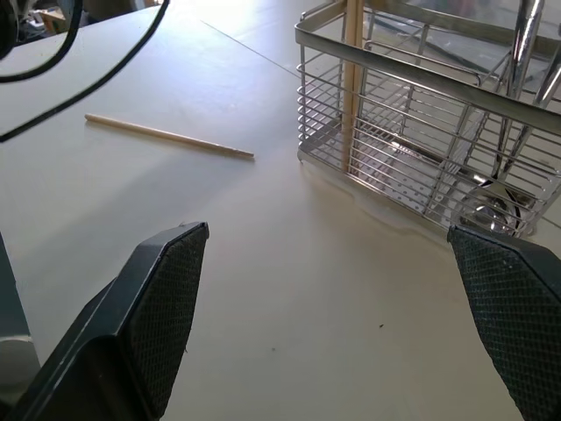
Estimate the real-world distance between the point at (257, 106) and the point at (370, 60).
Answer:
Roughly 9.1 in.
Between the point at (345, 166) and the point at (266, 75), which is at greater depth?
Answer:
The point at (266, 75), I'd say.
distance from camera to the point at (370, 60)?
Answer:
Roughly 9.1 in from the viewpoint.
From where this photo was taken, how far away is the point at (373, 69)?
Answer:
Roughly 9.2 in.
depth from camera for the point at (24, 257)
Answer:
12.2 in.
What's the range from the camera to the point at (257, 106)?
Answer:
Somewhere near 17.5 in.
